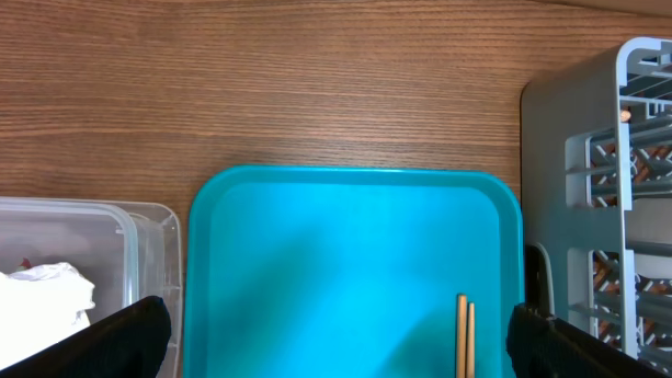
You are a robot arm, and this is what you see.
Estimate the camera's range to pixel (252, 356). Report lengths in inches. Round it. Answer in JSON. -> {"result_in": 12}
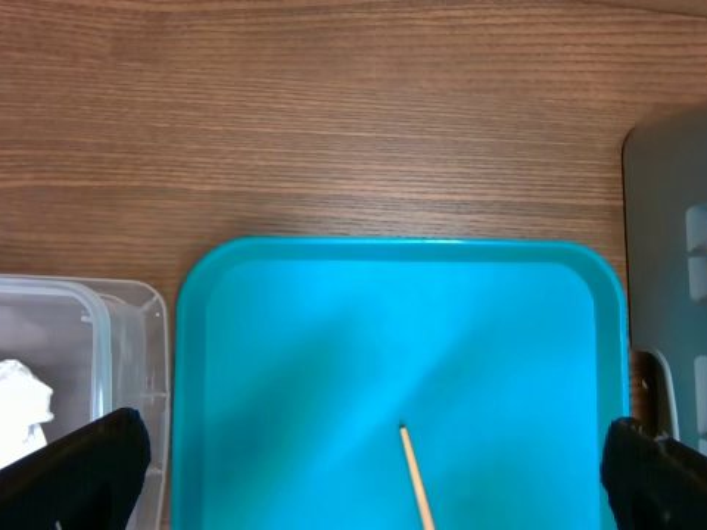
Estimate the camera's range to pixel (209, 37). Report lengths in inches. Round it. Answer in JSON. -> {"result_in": 13}
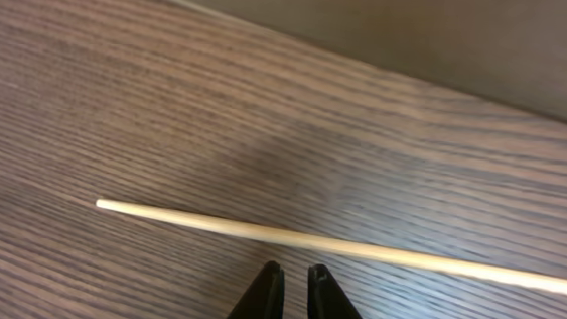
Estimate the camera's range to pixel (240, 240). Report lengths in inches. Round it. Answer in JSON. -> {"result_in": 6}
